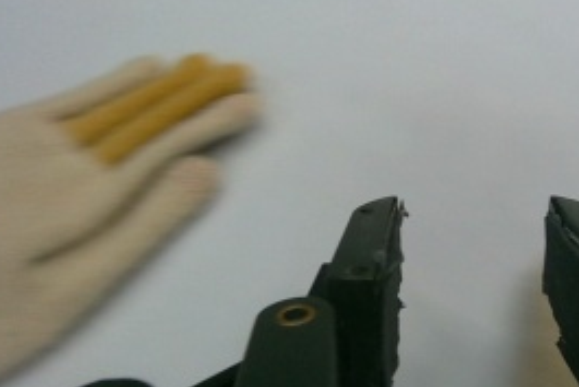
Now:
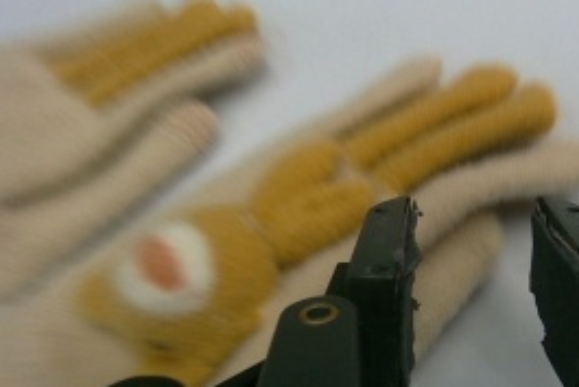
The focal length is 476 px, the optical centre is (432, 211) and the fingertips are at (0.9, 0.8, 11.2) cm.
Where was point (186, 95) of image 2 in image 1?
[190, 149]
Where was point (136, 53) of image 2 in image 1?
[141, 112]
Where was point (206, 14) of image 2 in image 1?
[207, 75]
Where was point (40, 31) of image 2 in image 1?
[48, 99]
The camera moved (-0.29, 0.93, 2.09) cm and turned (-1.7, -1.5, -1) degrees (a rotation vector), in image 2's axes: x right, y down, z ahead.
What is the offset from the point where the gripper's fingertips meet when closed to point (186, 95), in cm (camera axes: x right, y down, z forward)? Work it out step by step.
Match in image 1: (190, 149)
Lens distortion: small
Without the rotation = (190, 149) rotated by (1.7, 1.5, 1) degrees = (206, 131)
Parallax in y = 131 − 95 = 36 px
Pixels from centre = 131 − 211 = -80 px
Depth = (focal length × move down − pixels from centre × move ahead) / parallax = (476 × 0.93 − (-80) × 2.09) / 36 = (442.68 − (-167.2)) / 36 = 609.88 / 36 = 16.9 cm
Right of the camera = (x − centre x) × depth / focal length = (186 − 432) × 16.9 / 476 = -8.7 cm
Down from the camera = (y − centre y) × depth / focal length = (95 − 211) × 16.9 / 476 = -4.1 cm
From the fingertips = (right, down, depth) − fingertips = (-8.7, -4.1, 16.9) − (0.9, 0.8, 11.2) = (-9.6, -4.9, 5.7) cm
If I closed now, would that point be between the fingertips? no
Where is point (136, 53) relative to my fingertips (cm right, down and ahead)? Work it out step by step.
Match in image 1: (141, 112)
Lens distortion: small
Without the rotation = (141, 112) rotated by (1.7, 1.5, 1) degrees = (158, 94)
Parallax in y = 94 − 53 = 41 px
Pixels from centre = 94 − 211 = -117 px
Depth = (focal length × move down − pixels from centre × move ahead) / parallax = (476 × 0.93 − (-117) × 2.09) / 41 = (442.68 − (-244.53)) / 41 = 687.21 / 41 = 16.8 cm
Right of the camera ≈ -10.6 cm
Down from the camera ≈ -5.6 cm
From the fingertips = (right, down, depth) − fingertips = (-10.6, -5.6, 16.8) − (0.9, 0.8, 11.2) = (-11.5, -6.4, 5.6) cm
If I closed now, would that point be between the fingertips? no
